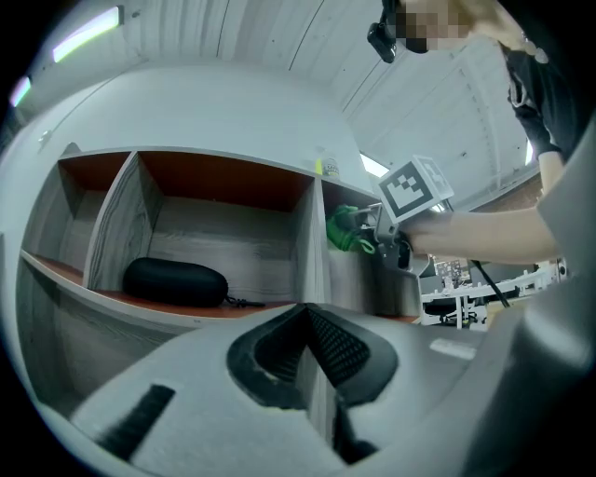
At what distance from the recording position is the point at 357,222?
22.9 centimetres

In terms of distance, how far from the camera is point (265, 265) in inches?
10.92

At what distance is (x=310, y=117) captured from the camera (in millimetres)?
546

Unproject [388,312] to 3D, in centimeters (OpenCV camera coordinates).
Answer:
(23.3, 20.2, 30.9)

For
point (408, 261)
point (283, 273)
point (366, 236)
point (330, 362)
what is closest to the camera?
point (330, 362)

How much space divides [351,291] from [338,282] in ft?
0.152

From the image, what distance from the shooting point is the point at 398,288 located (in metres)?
0.301

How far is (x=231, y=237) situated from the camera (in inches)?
10.63

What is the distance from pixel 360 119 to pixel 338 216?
182.2 cm

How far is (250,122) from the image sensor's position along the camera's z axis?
15.37 inches

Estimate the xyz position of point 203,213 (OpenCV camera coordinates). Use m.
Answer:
(-0.205, -0.048, 0.262)

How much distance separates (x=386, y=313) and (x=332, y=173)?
0.395 metres

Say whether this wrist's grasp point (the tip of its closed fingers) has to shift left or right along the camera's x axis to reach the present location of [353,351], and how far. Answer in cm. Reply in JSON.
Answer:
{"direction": "right", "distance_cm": 2.0}

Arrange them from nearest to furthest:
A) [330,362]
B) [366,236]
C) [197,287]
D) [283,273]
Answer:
[330,362], [197,287], [366,236], [283,273]

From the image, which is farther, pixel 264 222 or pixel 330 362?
pixel 264 222

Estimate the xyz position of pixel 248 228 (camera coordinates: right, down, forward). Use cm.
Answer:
(-11.1, -1.6, 28.9)

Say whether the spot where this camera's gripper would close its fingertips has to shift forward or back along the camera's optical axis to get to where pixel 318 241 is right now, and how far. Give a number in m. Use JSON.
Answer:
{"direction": "forward", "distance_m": 0.086}

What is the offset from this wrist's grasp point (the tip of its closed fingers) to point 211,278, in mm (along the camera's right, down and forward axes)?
(-128, 4, 59)

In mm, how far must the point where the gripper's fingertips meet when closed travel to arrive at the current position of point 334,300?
239

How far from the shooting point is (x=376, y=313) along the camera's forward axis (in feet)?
1.110

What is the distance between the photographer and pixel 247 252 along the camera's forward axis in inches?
10.70

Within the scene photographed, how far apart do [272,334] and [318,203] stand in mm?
182

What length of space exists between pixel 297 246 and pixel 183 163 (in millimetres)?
245

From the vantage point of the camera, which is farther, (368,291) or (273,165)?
(368,291)

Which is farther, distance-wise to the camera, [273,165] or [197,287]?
[273,165]

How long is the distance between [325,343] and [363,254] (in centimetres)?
35.2

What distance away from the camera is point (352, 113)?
1.255 m
